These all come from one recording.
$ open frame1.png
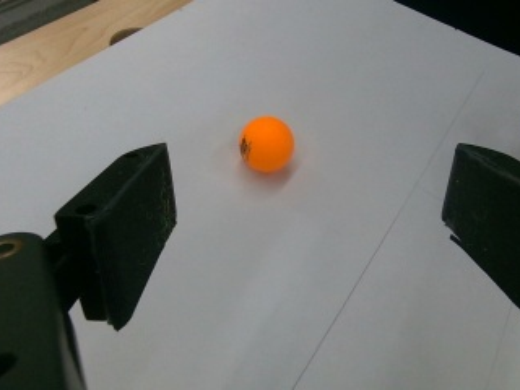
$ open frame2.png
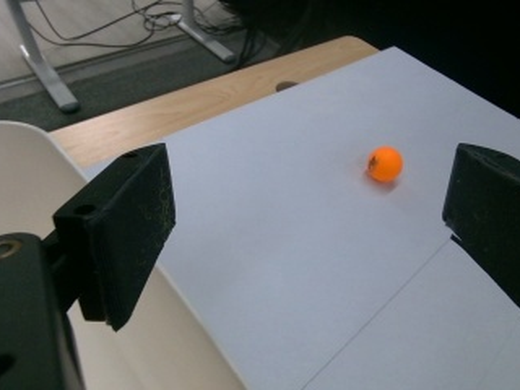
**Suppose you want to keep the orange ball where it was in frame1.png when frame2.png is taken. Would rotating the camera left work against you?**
Yes.

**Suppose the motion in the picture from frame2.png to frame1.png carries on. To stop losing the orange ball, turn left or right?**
Left.

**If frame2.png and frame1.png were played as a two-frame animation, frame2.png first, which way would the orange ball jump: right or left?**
Left.

